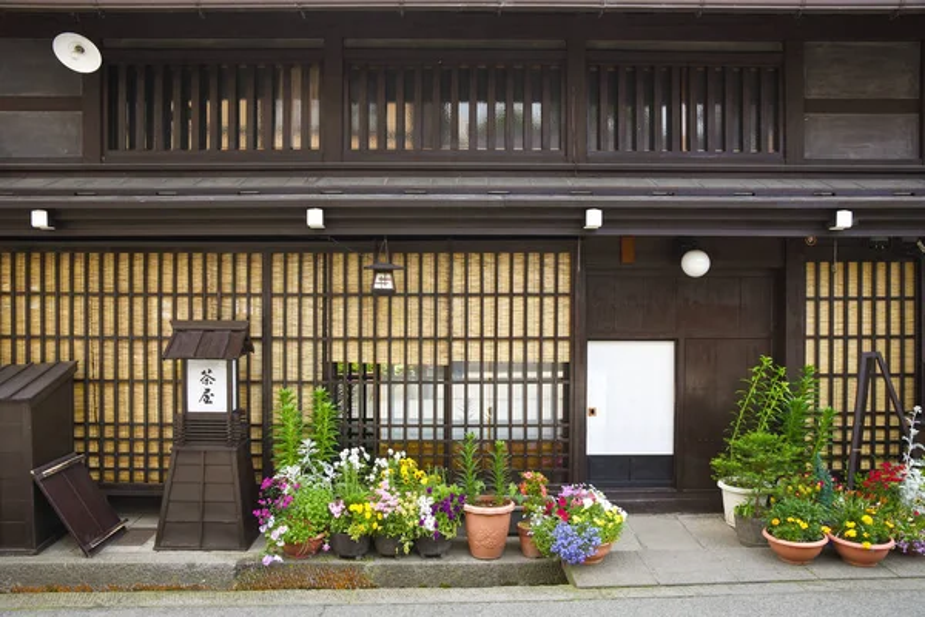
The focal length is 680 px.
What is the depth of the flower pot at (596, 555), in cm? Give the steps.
Endpoints: (610, 543), (588, 565)
Real span ~ 31.1 cm
Span in the image = sqrt((610 - 588)**2 + (565 - 543)**2) = 31 px
Depth = focal length * real span / span in the image = 680 * 31.1 / 31 = 682.2 cm
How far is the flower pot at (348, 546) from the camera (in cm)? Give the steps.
Endpoints: (331, 543), (370, 548)
Real span ~ 39.1 cm
Span in the image = sqrt((370 - 331)**2 + (548 - 543)**2) = 39 px
Depth = focal length * real span / span in the image = 680 * 39.1 / 39 = 681.7 cm
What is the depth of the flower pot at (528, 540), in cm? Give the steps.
Endpoints: (519, 521), (533, 558)
Real span ~ 40.7 cm
Span in the image = sqrt((533 - 519)**2 + (558 - 521)**2) = 40 px
Depth = focal length * real span / span in the image = 680 * 40.7 / 40 = 691.9 cm
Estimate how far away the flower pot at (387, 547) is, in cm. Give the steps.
Endpoints: (374, 546), (403, 546)
Real span ~ 29.1 cm
Span in the image = 403 - 374 = 29 px
Depth = focal length * real span / span in the image = 680 * 29.1 / 29 = 682.3 cm
